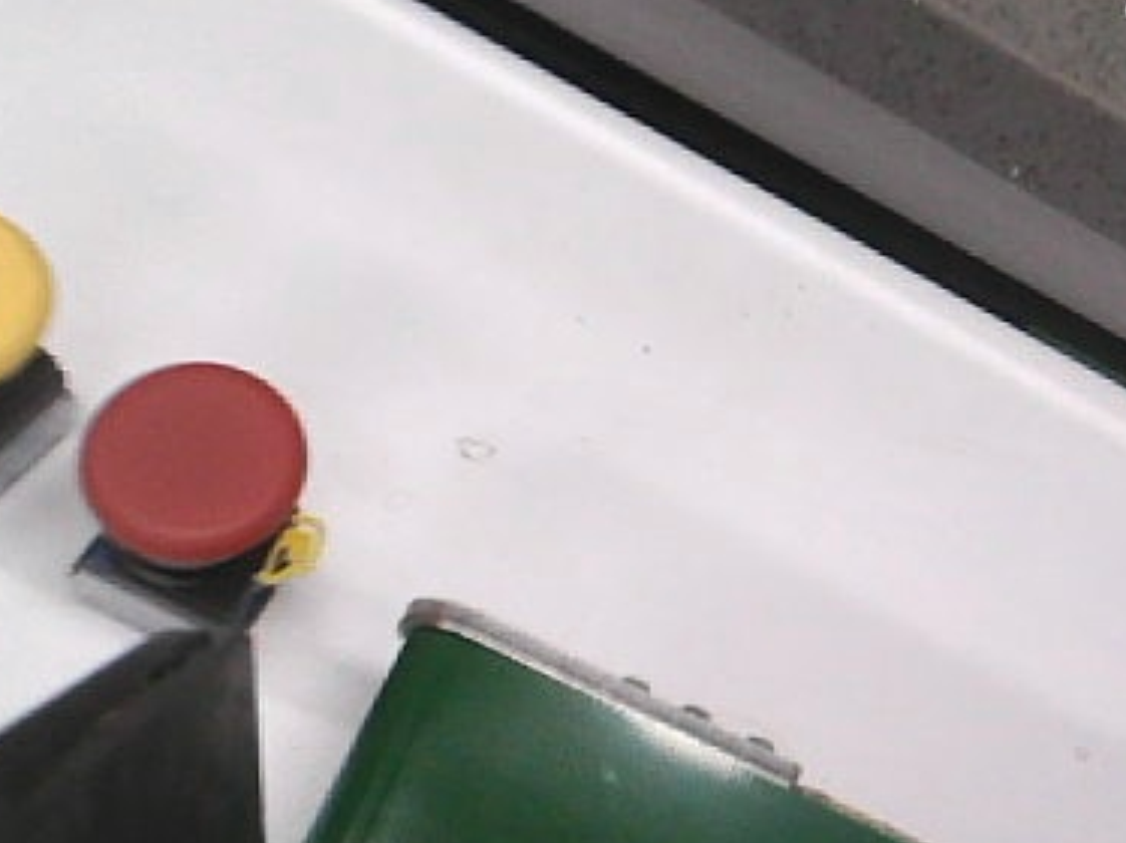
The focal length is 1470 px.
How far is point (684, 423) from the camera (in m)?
0.389
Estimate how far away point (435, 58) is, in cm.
41.0
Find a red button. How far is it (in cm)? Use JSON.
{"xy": [194, 456], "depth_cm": 26.4}
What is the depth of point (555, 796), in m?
0.269
